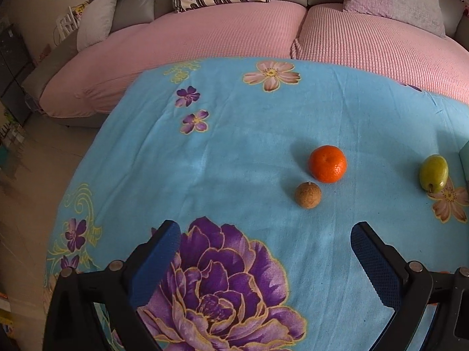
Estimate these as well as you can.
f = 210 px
- If I put my fingers on the left side of the tangerine at [327, 164], from the camera's view, are they between the tangerine at [327, 164] and the green fruit at [434, 173]?
- no
- After mirroring the image horizontally, which of the two has the smaller x coordinate, the green fruit at [434, 173] or the tangerine at [327, 164]?
- the green fruit
- If something struck the small brown fruit at [308, 194] on its left as seen in the photo, would the small brown fruit at [308, 194] move toward the edge or the middle of the frame?
- the edge
